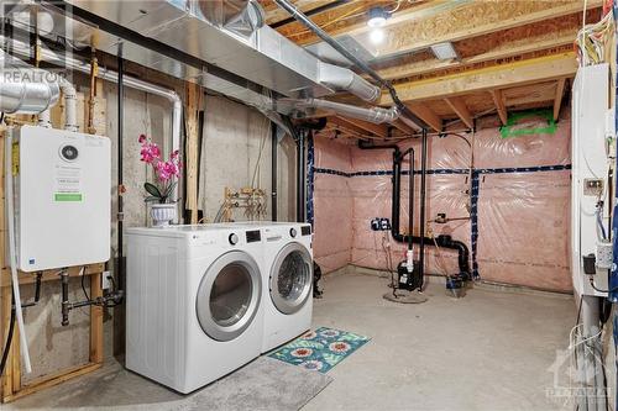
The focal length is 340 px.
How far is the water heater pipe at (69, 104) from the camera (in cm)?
210.5
